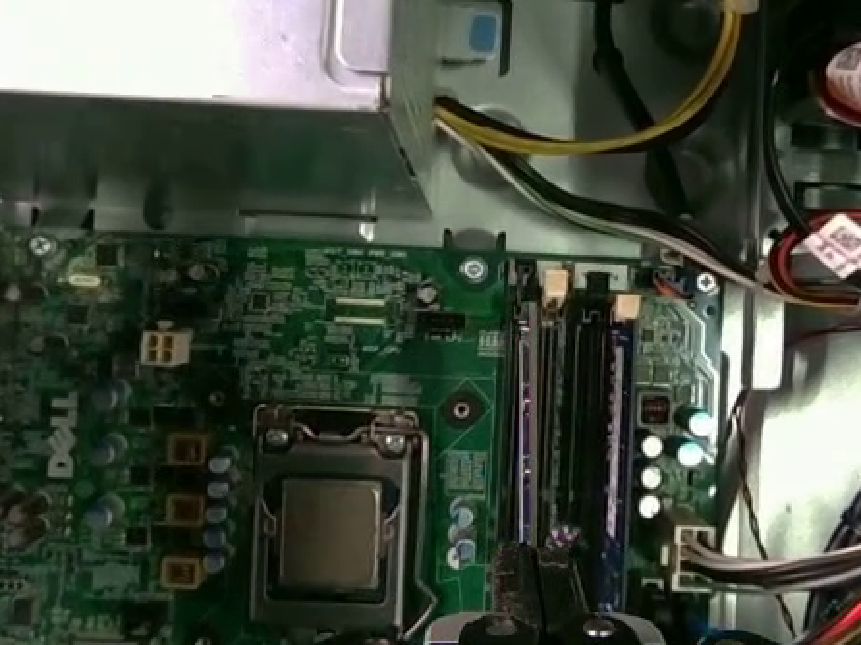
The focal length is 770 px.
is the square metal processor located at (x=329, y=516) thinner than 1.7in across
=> yes
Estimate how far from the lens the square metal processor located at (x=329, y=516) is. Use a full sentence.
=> In camera coordinates, the square metal processor located at (x=329, y=516) has a depth of 22.8cm.
